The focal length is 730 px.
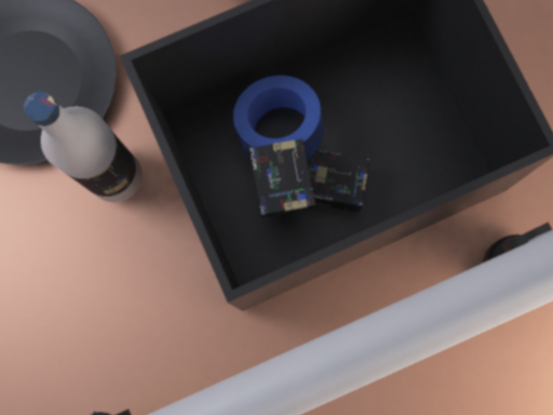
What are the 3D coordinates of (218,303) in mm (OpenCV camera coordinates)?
(-78, 129, 988)

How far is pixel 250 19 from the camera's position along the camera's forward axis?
0.852 m

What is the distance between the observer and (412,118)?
40.32 inches

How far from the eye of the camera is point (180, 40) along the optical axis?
82.7 cm

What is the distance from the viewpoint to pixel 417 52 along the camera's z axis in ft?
3.417

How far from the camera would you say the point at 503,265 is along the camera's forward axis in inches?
21.52

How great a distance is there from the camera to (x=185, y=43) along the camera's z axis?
84.0 cm

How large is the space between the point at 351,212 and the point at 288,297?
14.5 centimetres

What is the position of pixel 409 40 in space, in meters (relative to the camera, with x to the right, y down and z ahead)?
(0.191, -0.239, 1.045)

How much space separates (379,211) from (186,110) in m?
0.305

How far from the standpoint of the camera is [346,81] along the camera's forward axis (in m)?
1.037

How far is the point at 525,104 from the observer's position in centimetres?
80.7

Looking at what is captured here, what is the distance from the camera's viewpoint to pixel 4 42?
106.0 cm

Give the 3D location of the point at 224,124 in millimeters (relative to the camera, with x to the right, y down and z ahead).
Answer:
(-73, -116, 1030)
